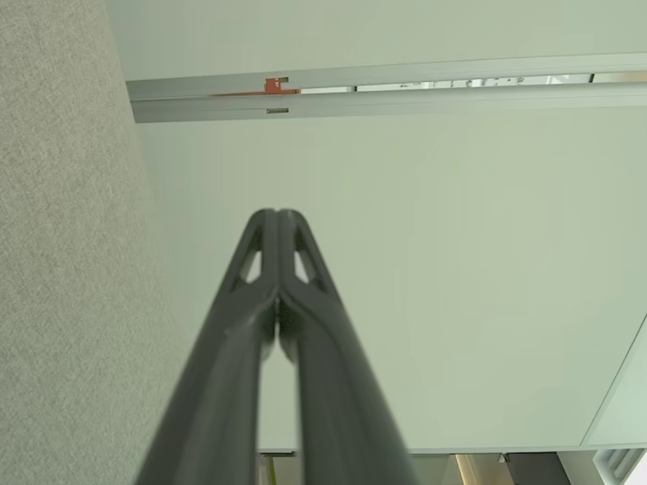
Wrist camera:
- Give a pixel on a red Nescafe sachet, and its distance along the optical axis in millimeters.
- I can't spot any red Nescafe sachet.
- small orange tag visible?
- Yes.
